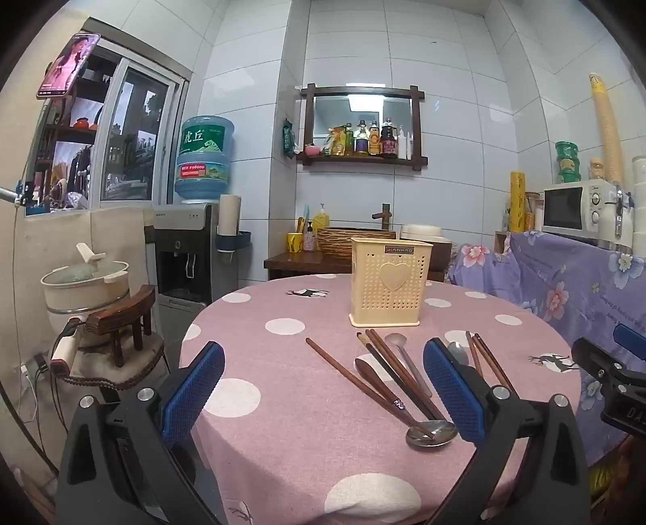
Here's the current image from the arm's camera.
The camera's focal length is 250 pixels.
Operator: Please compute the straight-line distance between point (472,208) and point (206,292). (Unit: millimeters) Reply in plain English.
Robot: approx 1523 mm
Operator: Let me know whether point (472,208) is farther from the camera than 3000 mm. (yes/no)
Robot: no
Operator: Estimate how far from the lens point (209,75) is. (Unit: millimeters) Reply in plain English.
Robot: The camera is 1019 mm from point (209,75).
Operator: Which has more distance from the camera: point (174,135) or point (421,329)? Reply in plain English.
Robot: Farther: point (174,135)
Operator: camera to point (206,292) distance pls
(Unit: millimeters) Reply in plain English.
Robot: Around 954 mm.
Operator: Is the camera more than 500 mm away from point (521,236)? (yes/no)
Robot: yes
